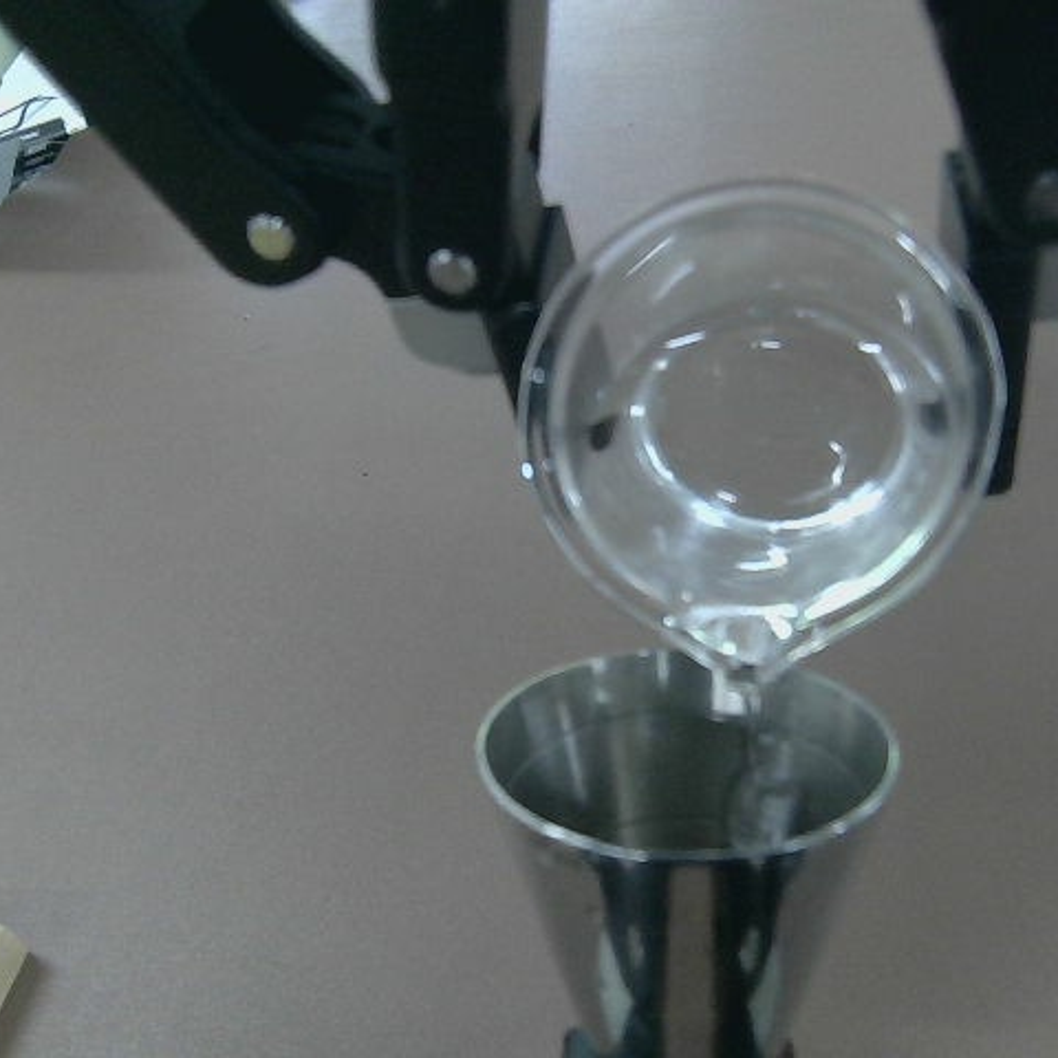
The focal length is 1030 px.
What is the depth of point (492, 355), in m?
0.128
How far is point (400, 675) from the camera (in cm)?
37.5
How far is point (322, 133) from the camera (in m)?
0.112
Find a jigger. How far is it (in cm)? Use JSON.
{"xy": [684, 931], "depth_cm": 10.6}
